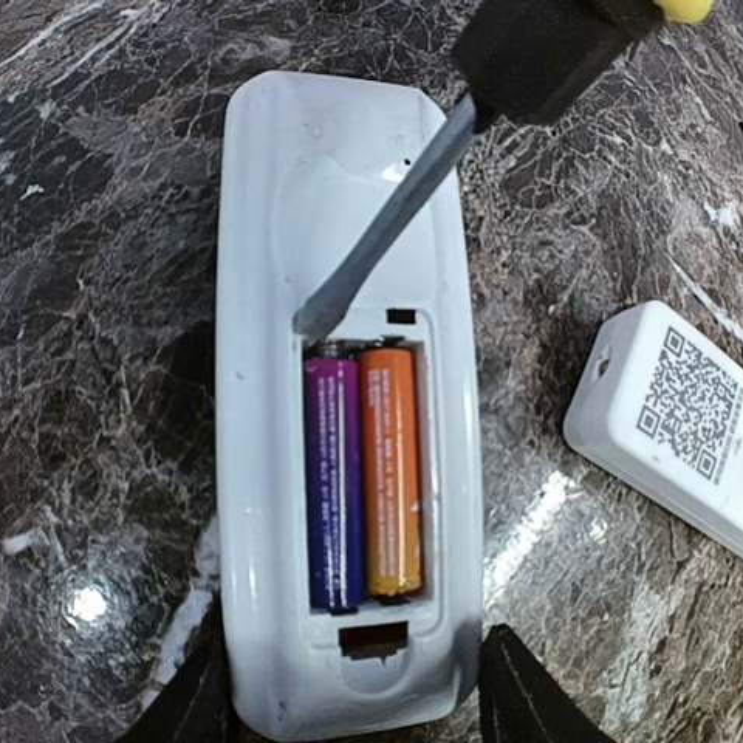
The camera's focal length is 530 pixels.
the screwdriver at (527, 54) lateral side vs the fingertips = Right
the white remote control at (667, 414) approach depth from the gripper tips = 2.3 cm
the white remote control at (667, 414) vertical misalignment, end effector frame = Up 4.0 cm
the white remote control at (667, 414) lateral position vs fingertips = Right 6.4 cm
